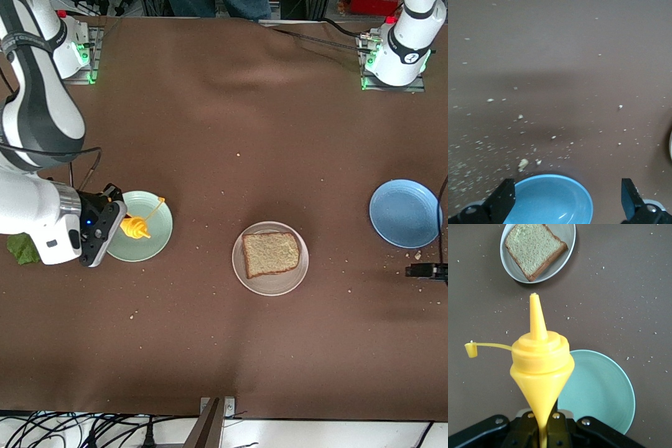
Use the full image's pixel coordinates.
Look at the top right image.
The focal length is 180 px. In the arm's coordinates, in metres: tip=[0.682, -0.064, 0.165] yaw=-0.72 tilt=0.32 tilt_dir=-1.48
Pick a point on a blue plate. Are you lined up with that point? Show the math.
Blue plate: pixel (541, 205)
Spot straight below the gripper: (551, 120)
Offset right in the image ≈ -0.033 m
Offset up in the image ≈ -0.176 m
Image right, in the arm's axes = (cos(yaw), sin(yaw)) = (cos(-0.72), sin(-0.72)) = (0.752, -0.659)
Image up, in the arm's axes = (-sin(yaw), cos(yaw)) = (0.659, 0.752)
Move = offset right × image right + offset up × image up = -0.033 × (0.752, -0.659) + (-0.176) × (0.659, 0.752) = (-0.141, -0.111) m
New position = tip + move = (0.682, -0.064) + (-0.141, -0.111) = (0.541, -0.175) m
Length of the move = √((-0.141)² + (-0.111)²) = 0.179 m
Lined up (within 0.02 m)? 0.179 ≥ 0.02, so no
